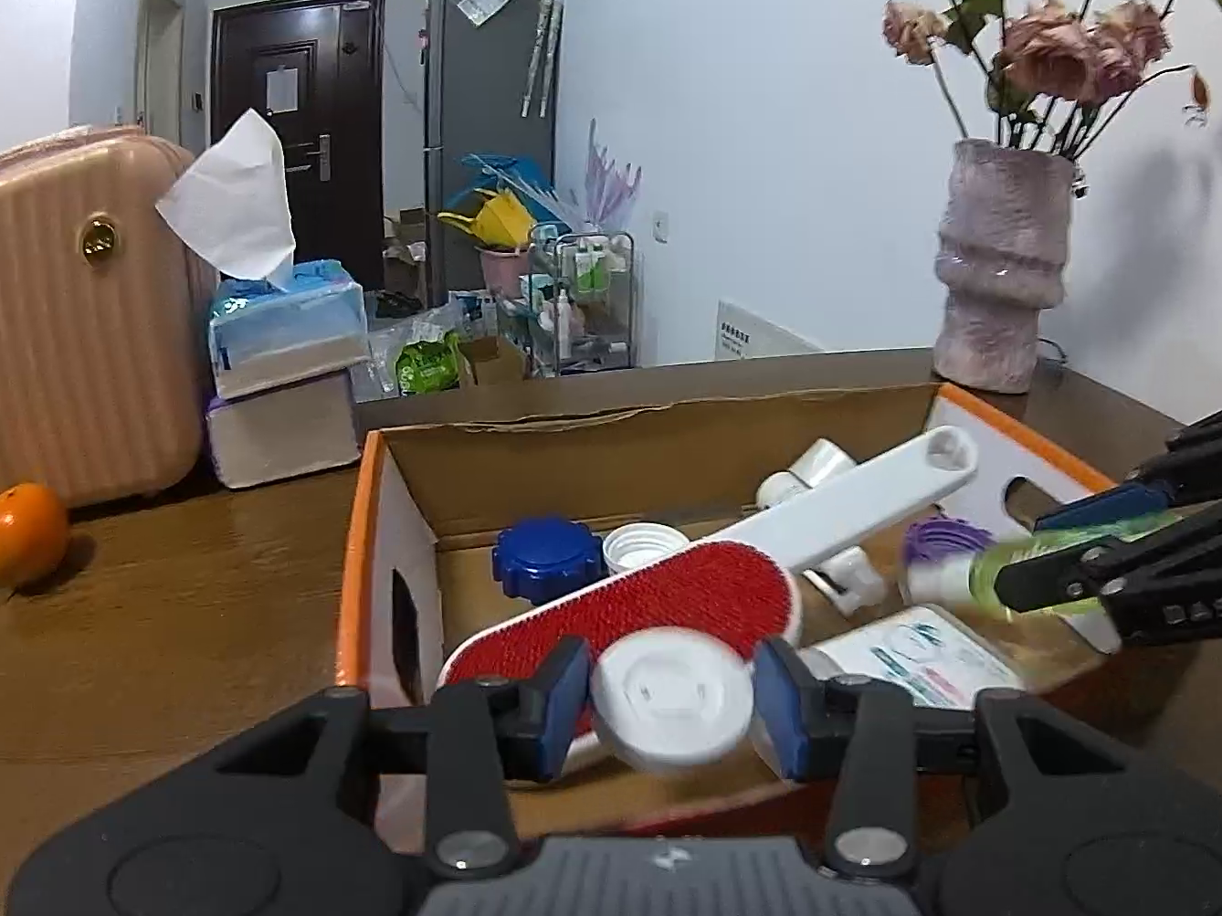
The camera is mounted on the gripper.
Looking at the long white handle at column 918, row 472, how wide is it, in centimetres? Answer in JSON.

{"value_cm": 2.6}

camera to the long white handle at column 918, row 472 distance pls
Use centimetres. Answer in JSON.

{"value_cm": 25.9}

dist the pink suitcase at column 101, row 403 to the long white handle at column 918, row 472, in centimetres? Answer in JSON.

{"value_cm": 44.8}

